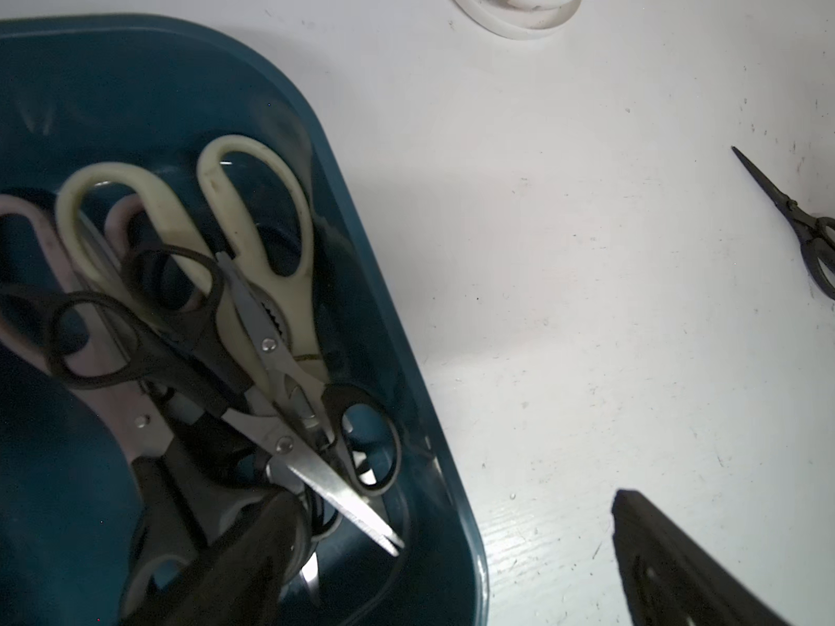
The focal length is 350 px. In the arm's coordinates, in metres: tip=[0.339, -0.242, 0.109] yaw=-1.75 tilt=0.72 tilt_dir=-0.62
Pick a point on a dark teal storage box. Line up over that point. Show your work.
Dark teal storage box: pixel (436, 433)
Spot straight below the gripper: (408, 457)
Offset right in the picture ≈ 0.004 m
Offset up in the picture ≈ 0.013 m
Picture right, in the arm's axes = (cos(yaw), sin(yaw)) = (cos(-1.75), sin(-1.75)) = (-0.178, -0.984)
Picture up, in the arm's axes = (-sin(yaw), cos(yaw)) = (0.984, -0.178)
Move = offset right × picture right + offset up × picture up = 0.004 × (-0.178, -0.984) + 0.013 × (0.984, -0.178) = (0.012, -0.006) m
New position = tip + move = (0.339, -0.242) + (0.012, -0.006) = (0.351, -0.248) m
Length of the move = √(0.012² + (-0.006)²) = 0.013 m
Already lined up (within 0.02 m)? 0.013 < 0.02, so yes
